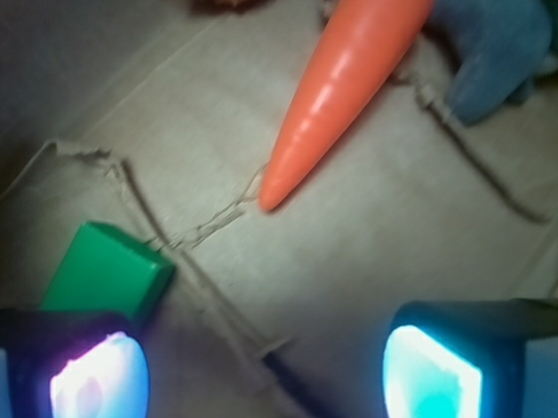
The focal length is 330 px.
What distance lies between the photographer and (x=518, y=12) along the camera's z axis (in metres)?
0.100

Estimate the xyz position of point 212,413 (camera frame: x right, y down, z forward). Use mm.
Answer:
(-22, 68, 103)

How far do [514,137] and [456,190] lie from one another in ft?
0.109

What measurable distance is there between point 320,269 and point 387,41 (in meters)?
0.077

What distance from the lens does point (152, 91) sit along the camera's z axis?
0.403ft

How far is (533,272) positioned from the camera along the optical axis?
11.9 centimetres

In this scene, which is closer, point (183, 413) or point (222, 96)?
point (183, 413)

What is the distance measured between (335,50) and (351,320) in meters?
0.088

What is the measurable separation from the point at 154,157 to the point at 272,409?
3.80 inches

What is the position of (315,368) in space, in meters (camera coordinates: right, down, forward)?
(0.012, 0.054, 0.109)

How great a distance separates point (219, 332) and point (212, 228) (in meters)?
0.036

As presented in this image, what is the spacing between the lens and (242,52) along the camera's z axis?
127 millimetres

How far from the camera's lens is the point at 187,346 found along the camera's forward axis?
0.107 m

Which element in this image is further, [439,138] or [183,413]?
[439,138]

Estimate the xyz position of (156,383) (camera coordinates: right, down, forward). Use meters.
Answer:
(-0.041, 0.059, 0.104)

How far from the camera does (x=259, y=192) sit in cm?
11.2

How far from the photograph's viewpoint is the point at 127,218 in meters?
0.112

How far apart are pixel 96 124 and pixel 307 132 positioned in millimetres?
80

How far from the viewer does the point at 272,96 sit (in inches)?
4.92

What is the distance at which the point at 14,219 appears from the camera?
0.109 meters
